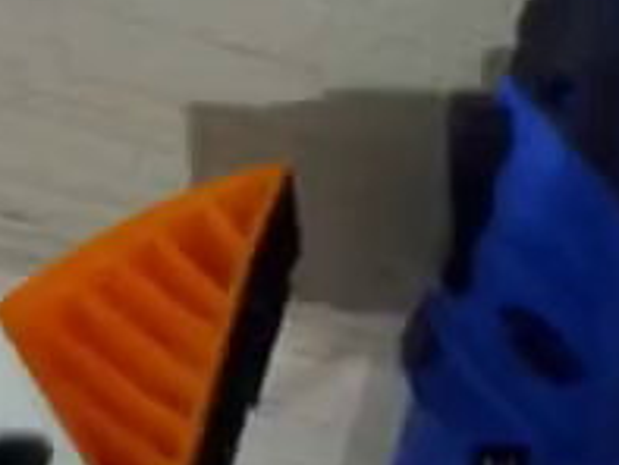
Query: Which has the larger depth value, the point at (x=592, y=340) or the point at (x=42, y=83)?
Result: the point at (x=42, y=83)
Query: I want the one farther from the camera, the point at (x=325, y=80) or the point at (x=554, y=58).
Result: the point at (x=325, y=80)
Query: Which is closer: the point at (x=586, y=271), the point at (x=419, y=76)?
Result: the point at (x=586, y=271)
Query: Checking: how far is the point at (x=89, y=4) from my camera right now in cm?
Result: 22.4cm
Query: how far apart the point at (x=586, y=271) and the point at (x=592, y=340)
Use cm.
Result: 1.2cm
